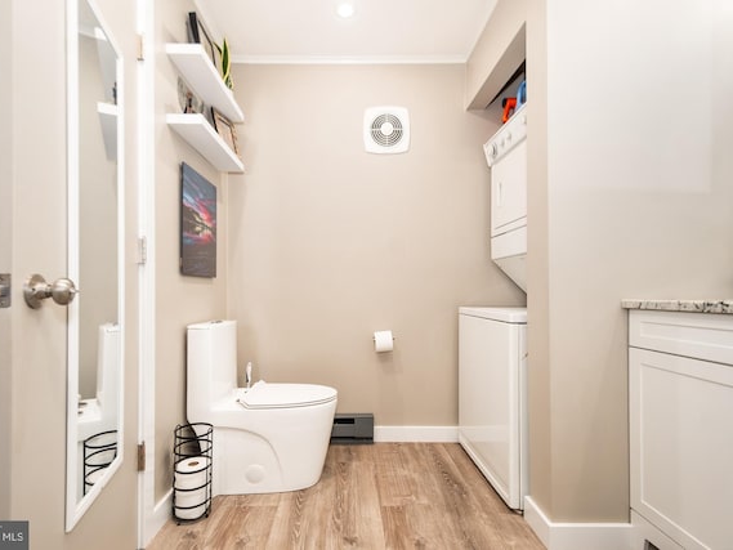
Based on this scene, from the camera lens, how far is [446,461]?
221 cm

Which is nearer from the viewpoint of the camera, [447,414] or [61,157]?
[61,157]

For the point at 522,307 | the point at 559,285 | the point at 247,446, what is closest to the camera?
the point at 559,285

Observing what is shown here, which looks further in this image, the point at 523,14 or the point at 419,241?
the point at 419,241

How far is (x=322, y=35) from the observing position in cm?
232

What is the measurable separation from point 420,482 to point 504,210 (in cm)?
152

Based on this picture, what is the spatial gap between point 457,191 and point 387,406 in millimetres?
1485

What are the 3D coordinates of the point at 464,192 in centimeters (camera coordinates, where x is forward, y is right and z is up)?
(257, 64, 54)

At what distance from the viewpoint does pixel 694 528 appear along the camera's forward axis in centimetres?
120

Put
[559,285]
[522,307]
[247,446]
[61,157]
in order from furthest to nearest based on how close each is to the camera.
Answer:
[522,307] → [247,446] → [559,285] → [61,157]

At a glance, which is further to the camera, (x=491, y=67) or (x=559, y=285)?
(x=491, y=67)

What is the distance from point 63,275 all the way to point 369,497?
5.15 ft

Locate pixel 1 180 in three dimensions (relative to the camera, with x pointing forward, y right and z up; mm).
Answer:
(666, -654, 169)

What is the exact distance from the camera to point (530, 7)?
65.0 inches

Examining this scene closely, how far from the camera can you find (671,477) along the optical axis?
4.26 feet

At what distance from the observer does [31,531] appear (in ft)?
2.41

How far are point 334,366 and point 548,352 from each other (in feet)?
4.52

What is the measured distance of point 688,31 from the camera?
1.52m

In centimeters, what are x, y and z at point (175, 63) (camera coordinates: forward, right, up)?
(168, -85, 94)

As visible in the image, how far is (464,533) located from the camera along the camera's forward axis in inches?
60.9

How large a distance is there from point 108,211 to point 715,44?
2261 mm

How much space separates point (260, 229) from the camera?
2.51 metres

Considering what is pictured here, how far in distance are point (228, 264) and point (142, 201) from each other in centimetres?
108
